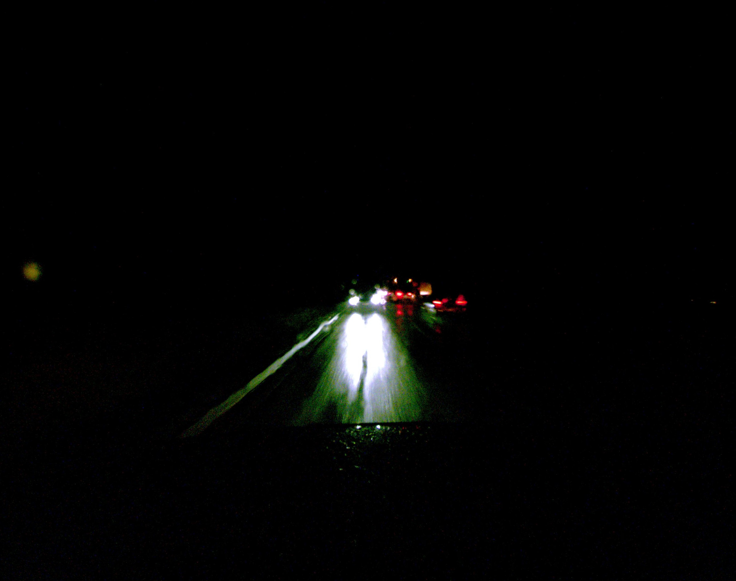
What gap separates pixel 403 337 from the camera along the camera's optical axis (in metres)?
8.89

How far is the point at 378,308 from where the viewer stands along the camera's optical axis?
72.3 feet

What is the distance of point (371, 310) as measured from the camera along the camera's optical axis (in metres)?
19.9

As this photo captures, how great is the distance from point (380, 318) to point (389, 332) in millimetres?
4909

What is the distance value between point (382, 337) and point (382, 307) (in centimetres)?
1530

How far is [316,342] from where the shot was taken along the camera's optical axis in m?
8.46

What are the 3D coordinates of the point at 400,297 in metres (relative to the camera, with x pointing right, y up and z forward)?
(3.28, -0.45, 27.59)

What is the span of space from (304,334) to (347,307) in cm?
1341

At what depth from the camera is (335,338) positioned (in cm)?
880

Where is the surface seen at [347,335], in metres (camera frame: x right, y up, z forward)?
(-0.80, -1.56, 9.65)

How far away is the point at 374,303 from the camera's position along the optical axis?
64.1 feet

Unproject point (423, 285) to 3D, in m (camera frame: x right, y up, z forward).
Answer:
(7.53, 1.11, 35.85)

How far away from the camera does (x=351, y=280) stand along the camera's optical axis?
64.6m

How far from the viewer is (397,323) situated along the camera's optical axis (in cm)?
1263

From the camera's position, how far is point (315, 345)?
25.7 feet
